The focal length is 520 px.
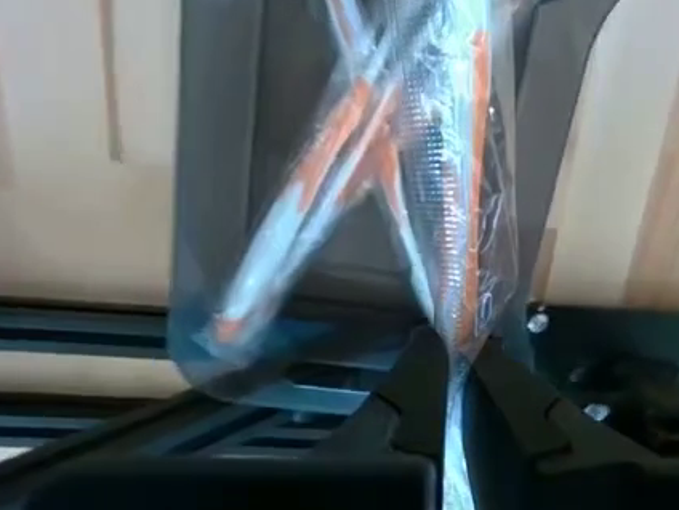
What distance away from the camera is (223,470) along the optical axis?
3.6 centimetres

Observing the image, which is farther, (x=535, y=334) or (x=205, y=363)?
(x=535, y=334)

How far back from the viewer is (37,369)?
289 millimetres

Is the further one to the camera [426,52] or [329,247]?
[329,247]

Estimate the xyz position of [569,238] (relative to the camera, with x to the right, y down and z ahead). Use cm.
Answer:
(11.9, -0.9, 25.7)

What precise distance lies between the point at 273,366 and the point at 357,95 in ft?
0.381

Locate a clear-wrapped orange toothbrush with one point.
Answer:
(442, 164)

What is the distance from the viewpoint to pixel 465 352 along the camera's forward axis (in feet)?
0.296

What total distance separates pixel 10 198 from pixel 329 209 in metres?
0.156

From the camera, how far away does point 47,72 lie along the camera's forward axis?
0.246 m

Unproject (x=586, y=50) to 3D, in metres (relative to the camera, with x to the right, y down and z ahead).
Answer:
(0.115, -0.095, 0.230)

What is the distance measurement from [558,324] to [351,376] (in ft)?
0.351

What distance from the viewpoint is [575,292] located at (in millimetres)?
266

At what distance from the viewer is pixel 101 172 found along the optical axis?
25.9 cm

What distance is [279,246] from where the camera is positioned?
0.719 ft

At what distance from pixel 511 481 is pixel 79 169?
252mm

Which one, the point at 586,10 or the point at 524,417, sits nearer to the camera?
the point at 524,417

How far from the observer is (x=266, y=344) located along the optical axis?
0.224 meters
